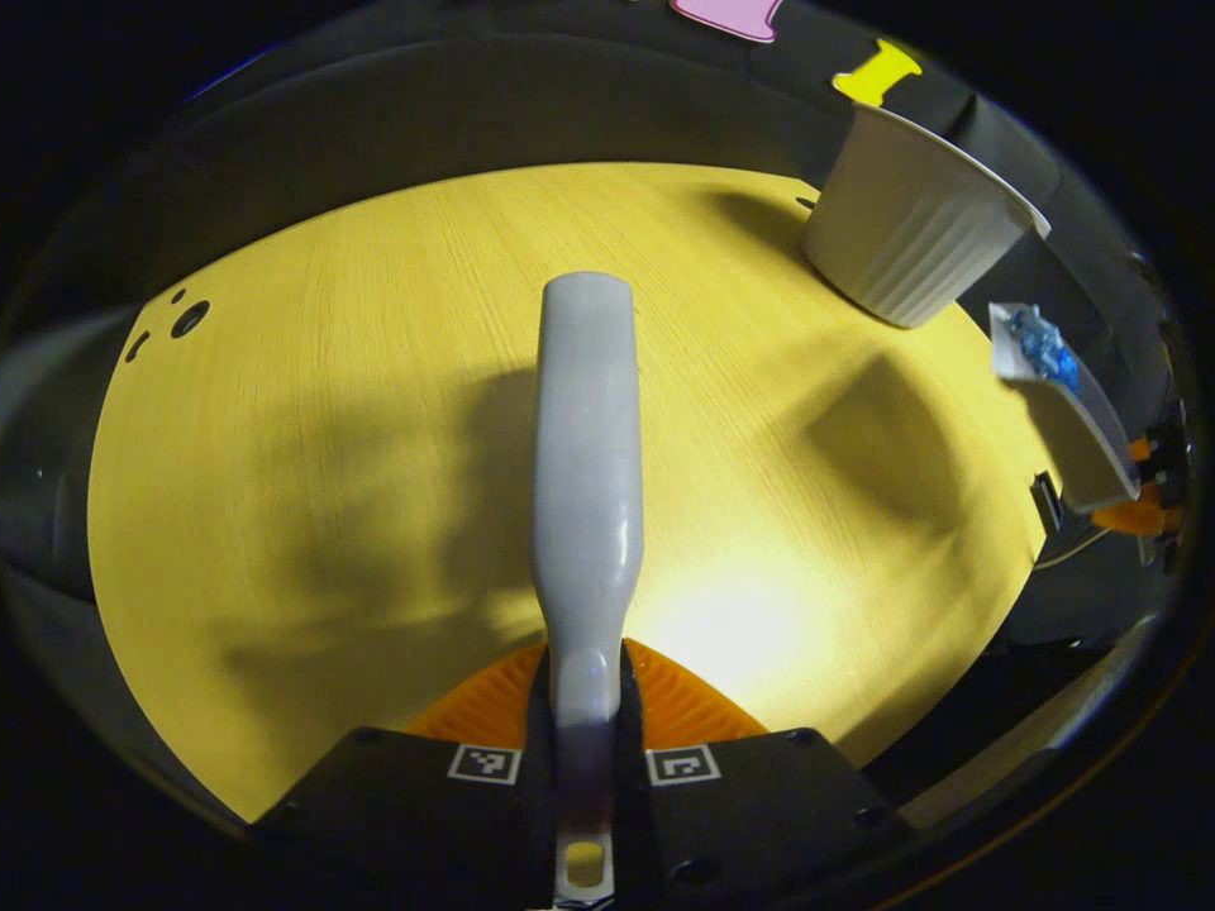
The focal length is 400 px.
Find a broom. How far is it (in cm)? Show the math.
Location: (589, 444)
Endpoints: (536, 585), (635, 588)
Size in the image = √((635 - 536)² + (588 - 585)²) = 99 px
Actual size ≈ 2.6 cm
Distance from the camera = focal length · actual size / size in the image = 400 · 2.6 / 99 = 10.5 cm
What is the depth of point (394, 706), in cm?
14.3
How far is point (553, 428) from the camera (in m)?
0.109
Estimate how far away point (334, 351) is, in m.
0.212
